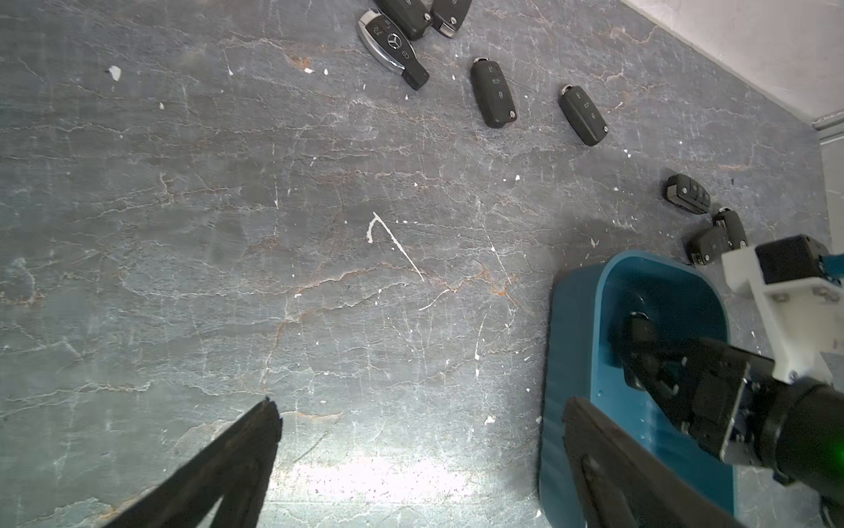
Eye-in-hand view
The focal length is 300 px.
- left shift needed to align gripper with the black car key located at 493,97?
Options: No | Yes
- No
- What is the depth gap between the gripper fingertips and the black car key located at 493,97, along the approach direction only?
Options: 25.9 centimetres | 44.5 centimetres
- 25.9 centimetres
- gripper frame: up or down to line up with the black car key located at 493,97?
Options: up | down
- up
